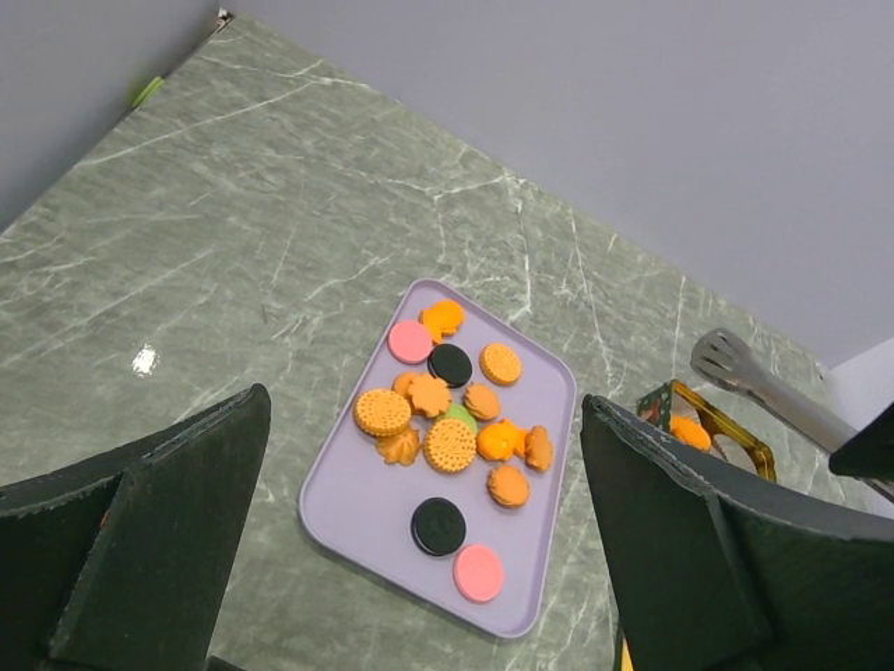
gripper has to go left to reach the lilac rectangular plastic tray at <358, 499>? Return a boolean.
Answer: True
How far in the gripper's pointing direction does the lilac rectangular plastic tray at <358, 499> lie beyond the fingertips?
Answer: 9.6 cm
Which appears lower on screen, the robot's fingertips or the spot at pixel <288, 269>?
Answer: The robot's fingertips
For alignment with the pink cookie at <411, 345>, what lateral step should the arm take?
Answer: 3.0 cm left
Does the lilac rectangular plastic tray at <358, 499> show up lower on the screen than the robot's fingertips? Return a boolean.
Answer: True
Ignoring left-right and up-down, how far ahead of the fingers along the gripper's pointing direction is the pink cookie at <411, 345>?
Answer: 25.2 cm
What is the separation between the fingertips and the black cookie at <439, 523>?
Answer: 32.4 cm
